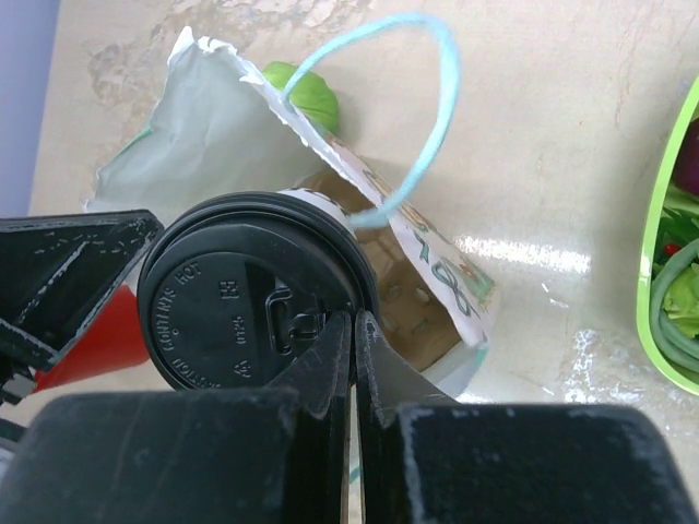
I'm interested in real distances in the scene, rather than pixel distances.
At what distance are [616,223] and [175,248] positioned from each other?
1.302 ft

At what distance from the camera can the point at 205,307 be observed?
14.5 centimetres

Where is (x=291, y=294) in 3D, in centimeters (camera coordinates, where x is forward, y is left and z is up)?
(14.1, 2.2, -0.8)

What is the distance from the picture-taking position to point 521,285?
420mm

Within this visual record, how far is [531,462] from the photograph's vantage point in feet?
0.100

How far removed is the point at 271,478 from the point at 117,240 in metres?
0.211

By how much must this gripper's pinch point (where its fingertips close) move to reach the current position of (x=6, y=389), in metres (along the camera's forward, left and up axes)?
(0.017, 0.136, -0.029)

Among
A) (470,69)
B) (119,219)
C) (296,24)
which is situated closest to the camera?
(119,219)

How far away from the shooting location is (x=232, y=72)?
0.236 metres

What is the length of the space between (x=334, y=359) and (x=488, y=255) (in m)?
0.359

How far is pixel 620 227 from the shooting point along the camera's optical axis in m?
0.396

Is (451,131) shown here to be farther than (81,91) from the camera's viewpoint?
No

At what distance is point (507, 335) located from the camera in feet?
1.386

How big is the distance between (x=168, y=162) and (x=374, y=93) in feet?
0.889

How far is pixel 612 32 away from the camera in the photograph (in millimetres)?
400

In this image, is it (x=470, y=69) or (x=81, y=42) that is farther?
(x=81, y=42)

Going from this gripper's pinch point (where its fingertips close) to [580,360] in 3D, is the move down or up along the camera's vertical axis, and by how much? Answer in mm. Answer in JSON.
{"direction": "down", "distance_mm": 69}

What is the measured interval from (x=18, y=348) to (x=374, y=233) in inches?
11.83

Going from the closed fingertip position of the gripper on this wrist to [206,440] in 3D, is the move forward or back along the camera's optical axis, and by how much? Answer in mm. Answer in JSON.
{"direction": "back", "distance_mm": 118}

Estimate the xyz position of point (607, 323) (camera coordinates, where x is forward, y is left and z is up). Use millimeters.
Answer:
(398, -233, -51)

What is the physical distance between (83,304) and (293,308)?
120 mm

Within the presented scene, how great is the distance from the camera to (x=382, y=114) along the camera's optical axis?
46.0cm

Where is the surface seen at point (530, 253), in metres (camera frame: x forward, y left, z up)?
(0.418, -0.168, 0.014)

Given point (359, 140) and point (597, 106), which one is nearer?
point (597, 106)

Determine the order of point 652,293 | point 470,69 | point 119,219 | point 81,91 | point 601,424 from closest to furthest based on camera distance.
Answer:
point 601,424
point 119,219
point 652,293
point 470,69
point 81,91

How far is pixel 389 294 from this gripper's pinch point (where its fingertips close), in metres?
0.279

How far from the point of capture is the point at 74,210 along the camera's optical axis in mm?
578
